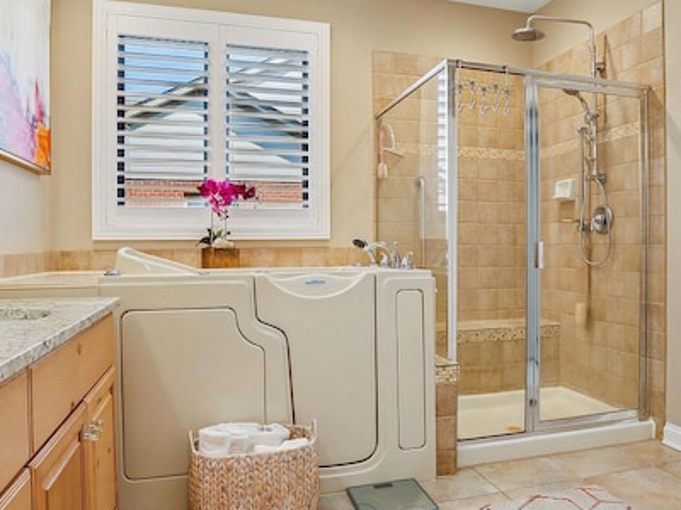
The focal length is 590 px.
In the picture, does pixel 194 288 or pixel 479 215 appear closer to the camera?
pixel 194 288

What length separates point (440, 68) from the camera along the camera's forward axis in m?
2.91

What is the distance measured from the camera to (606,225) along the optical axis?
303 cm

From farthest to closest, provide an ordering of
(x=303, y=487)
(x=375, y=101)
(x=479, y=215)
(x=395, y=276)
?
(x=375, y=101)
(x=479, y=215)
(x=395, y=276)
(x=303, y=487)

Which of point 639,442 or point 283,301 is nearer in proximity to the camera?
point 283,301

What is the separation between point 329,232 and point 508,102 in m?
1.35

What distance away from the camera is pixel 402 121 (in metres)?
3.47

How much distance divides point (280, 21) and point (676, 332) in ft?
9.38

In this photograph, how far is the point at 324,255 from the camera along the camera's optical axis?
3.68m

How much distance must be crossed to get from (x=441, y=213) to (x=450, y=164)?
0.82 ft

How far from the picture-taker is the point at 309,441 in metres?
2.15

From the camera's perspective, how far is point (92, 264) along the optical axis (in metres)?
3.47

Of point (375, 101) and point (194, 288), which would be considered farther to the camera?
point (375, 101)

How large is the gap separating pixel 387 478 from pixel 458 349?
2.58 ft

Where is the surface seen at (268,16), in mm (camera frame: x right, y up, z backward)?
(-420, 1434, -3649)

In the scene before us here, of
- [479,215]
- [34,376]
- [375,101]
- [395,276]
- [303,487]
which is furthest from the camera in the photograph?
[375,101]

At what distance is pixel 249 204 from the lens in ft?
11.8

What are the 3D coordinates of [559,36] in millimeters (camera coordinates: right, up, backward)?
(1451, 1452, -3781)

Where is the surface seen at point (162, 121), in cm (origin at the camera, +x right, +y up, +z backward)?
(-99, 75, -351)

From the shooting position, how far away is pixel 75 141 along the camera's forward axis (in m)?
3.46

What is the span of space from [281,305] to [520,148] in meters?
1.46

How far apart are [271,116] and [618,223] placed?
2.10m

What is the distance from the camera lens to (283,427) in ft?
7.54
